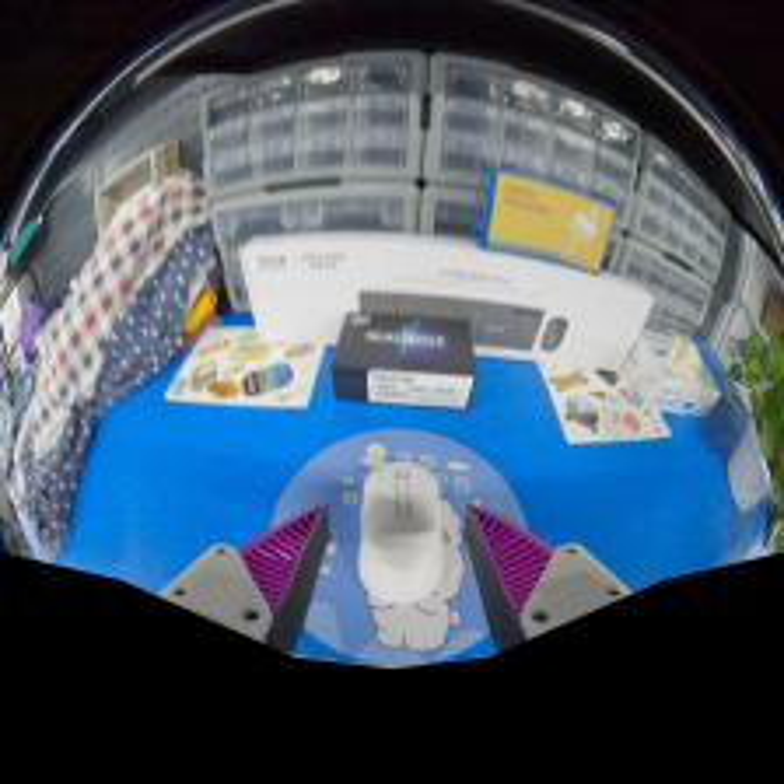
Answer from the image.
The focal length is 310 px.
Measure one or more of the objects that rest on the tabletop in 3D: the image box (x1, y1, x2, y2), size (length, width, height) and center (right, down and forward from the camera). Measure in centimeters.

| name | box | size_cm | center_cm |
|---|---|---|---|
| black box | [332, 315, 476, 410] | [13.9, 8.8, 5.4] | [1.4, -3.2, 33.2] |

